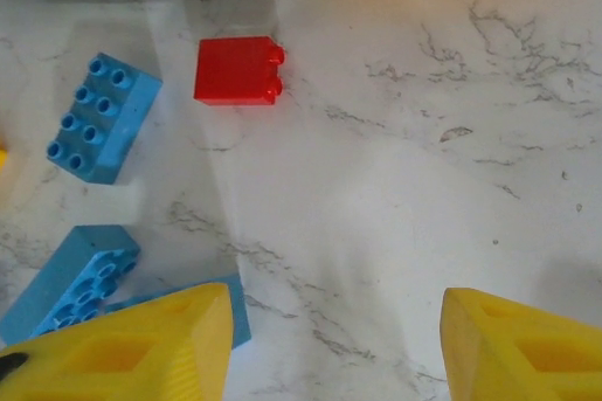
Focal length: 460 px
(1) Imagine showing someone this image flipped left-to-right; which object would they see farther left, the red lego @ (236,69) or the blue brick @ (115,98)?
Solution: the red lego
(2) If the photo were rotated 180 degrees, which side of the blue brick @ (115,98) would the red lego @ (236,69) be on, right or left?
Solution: left
